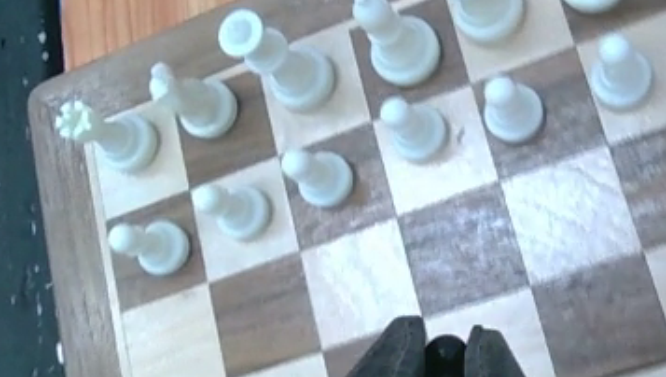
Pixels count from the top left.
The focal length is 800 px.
Question: Say the depth of point (x=562, y=146). Report lengths in cm. Answer in JSON.
Answer: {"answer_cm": 20.9}

Question: How far does point (x=553, y=81) lie from the point of view of this shot (cm)? Answer in JSON.
Answer: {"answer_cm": 21.4}

Question: quick q: point (x=53, y=140) farther from cam than point (x=517, y=150)? Answer in JSON.
Answer: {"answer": true}

Question: Is it point (x=584, y=161) or point (x=165, y=174) that's farther from the camera? Answer in JSON.
Answer: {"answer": "point (x=165, y=174)"}

